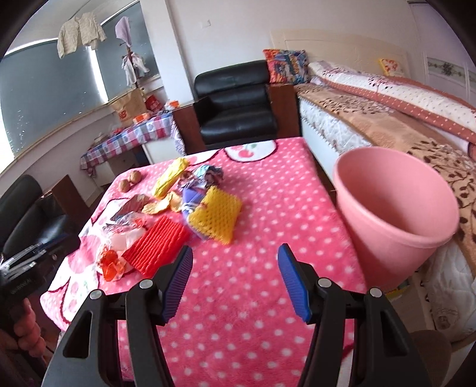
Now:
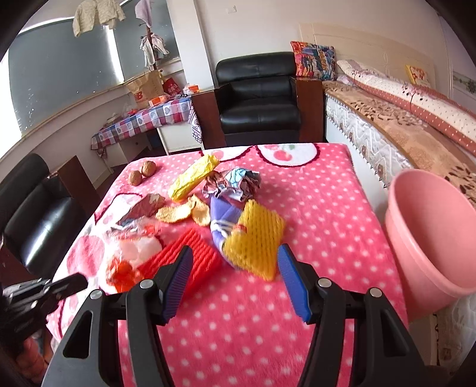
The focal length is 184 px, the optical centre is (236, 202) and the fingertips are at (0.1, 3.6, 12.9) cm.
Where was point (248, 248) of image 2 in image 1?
[208, 219]
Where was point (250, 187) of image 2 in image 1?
[214, 179]
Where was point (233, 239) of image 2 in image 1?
[195, 213]
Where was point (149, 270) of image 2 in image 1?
[134, 252]
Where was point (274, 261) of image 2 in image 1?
[231, 230]
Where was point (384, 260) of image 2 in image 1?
[329, 221]
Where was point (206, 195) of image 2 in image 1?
[181, 189]
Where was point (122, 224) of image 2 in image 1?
[115, 219]
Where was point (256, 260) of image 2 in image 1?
[215, 227]
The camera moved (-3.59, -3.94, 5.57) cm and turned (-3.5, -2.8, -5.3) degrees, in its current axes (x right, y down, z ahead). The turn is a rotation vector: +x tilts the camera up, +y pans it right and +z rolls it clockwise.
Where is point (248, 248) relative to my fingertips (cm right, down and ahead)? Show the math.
Match in image 1: (208, 219)
Lens distortion: small
Corrected for the turn = (208, 219) rotated by (3.5, 2.8, 5.3) degrees = (216, 205)
Disparity in y = 205 − 248 = -43 px
Pixels from centre = 205 − 202 = 3 px
Depth = (focal length × move down − pixels from centre × move ahead) / disparity = (184 × (-3.94) − 3 × 5.57) / (-43) = (-724.96 − 16.71) / (-43) = -741.67 / (-43) = 17.2 cm
Right of the camera ≈ 1.2 cm
Down from the camera ≈ 4.5 cm
Offset = (right, down, depth) − fingertips = (1.2, 4.5, 17.2) − (0.1, 3.6, 12.9) = (1.1, 0.9, 4.3) cm
Between the fingers? no
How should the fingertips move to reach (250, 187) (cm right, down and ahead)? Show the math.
Match in image 1: (214, 179)
Lens distortion: small
Corrected for the turn = (214, 179) rotated by (3.5, 2.8, 5.3) degrees = (226, 166)
Disparity in x = 226 − 250 = -24 px
Pixels from centre = 226 − 236 = -10 px
Depth = (focal length × move right − pixels from centre × move ahead) / disparity = (184 × (-3.59) − (-10) × 5.57) / (-24) = (-660.56 − (-55.7)) / (-24) = -604.86 / (-24) = 25.2 cm
Right of the camera = (x − centre x) × depth / focal length = (250 − 236) × 25.2 / 184 = 1.9 cm
Down from the camera = (y − centre y) × depth / focal length = (187 − 202) × 25.2 / 184 = -2.1 cm
Offset = (right, down, depth) − fingertips = (1.9, -2.1, 25.2) − (0.1, 3.6, 12.9) = (1.8, -5.7, 12.3) cm
Between the fingers? no
